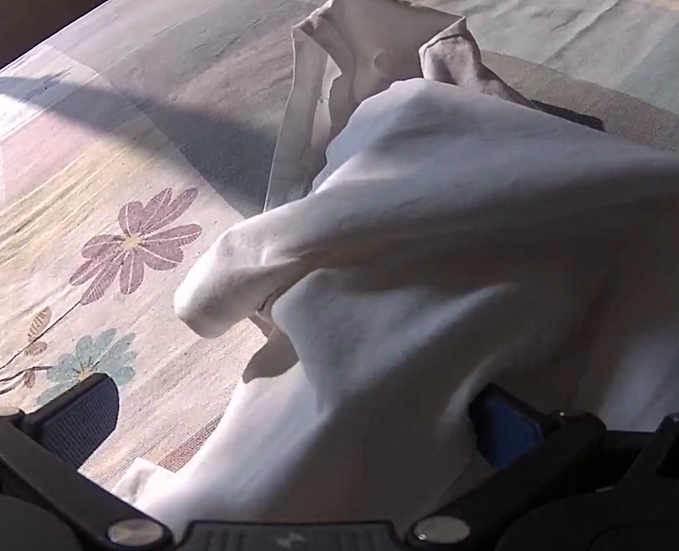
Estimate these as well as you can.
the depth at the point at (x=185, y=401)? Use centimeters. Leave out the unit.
23.5
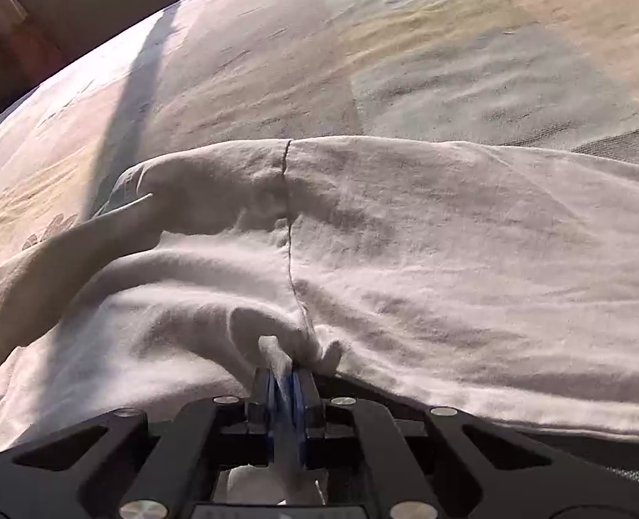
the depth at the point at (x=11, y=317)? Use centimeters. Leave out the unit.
27.2
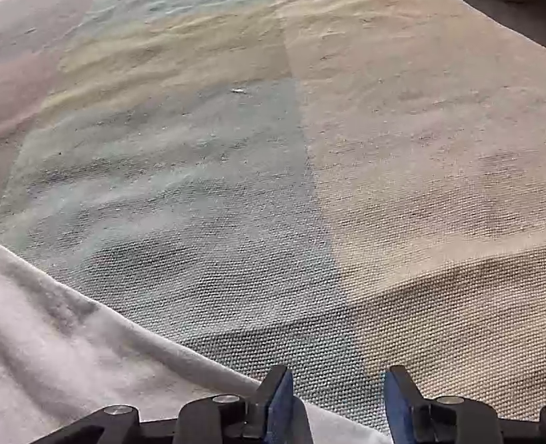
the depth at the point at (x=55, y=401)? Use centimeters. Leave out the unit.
16.1
